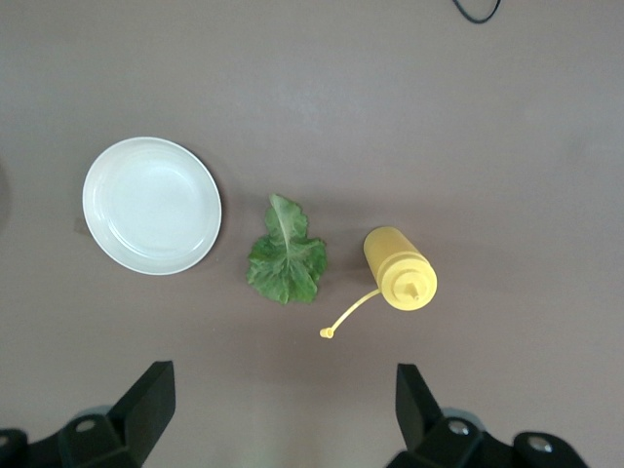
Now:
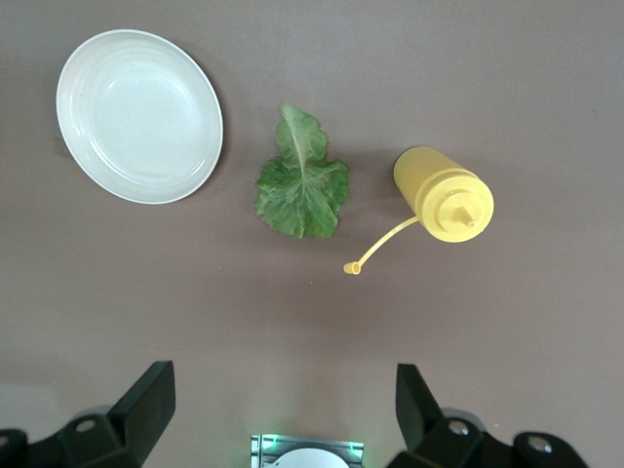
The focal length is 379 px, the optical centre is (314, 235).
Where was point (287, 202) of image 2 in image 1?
[274, 273]
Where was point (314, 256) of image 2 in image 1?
[297, 319]
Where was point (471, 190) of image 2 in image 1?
[418, 270]
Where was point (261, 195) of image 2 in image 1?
[252, 267]
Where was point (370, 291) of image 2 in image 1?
[347, 349]
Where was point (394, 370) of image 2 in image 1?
[371, 422]
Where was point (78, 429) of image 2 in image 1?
on the gripper
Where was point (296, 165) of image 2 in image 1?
[282, 242]
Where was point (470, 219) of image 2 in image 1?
[416, 294]
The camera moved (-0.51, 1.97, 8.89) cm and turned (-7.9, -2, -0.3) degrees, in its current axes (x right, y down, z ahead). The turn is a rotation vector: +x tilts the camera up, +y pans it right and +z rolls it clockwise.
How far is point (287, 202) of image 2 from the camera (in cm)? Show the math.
In image 1: (274, 273)
Lens distortion: small
With the camera's turn undone = (274, 273) rotated by (7.9, 2, 0.3) degrees = (287, 220)
Shift in y = 220 - 202 = 18 px
Pixels from centre = 220 - 235 = -15 px
Depth = (focal length · move down - pixels from centre · move ahead) / shift = (379 · 1.97 - (-15) · 8.89) / 18 = (746.63 - (-133.35)) / 18 = 879.98 / 18 = 48.9 cm
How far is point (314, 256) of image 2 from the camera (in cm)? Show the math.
In image 1: (297, 319)
Lens distortion: small
With the camera's turn undone = (297, 319) rotated by (7.9, 2, 0.3) degrees = (310, 265)
Shift in y = 265 - 256 = 9 px, too small to triangulate
Depth ≈ 52.6 cm
